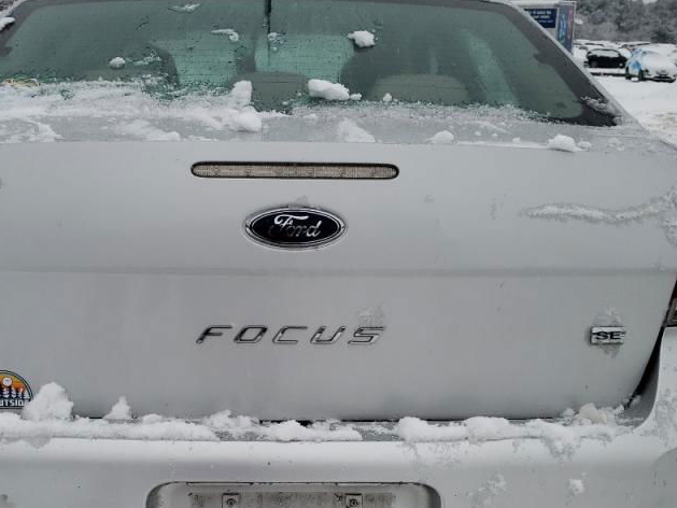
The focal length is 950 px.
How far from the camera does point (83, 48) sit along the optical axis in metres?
2.34

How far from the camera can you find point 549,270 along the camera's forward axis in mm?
1711

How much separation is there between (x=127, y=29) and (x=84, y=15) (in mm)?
162

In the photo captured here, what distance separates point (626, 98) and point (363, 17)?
27817 millimetres

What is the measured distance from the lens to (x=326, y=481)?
1.59 meters

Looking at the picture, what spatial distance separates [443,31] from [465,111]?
529 mm

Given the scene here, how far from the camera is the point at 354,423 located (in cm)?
168

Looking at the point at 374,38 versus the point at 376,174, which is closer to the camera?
the point at 376,174

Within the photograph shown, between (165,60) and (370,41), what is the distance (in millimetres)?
521

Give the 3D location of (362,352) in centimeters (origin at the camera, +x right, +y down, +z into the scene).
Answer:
(4, 17, 167)

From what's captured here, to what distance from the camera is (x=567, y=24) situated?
2277 centimetres

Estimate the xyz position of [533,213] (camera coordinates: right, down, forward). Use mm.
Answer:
(341, -69, 1721)

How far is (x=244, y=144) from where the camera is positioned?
170 centimetres

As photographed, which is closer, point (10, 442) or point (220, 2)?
point (10, 442)

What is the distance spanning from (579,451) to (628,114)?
0.98 meters

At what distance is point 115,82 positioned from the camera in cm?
214

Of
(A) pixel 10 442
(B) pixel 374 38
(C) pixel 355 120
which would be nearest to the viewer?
(A) pixel 10 442

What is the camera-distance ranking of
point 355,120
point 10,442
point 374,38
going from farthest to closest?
1. point 374,38
2. point 355,120
3. point 10,442

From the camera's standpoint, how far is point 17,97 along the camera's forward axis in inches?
79.9

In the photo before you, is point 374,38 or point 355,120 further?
point 374,38

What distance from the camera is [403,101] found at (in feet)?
6.94

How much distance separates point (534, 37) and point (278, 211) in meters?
1.26

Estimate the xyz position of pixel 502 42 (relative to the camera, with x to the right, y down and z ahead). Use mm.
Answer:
(416, -540, 2536)
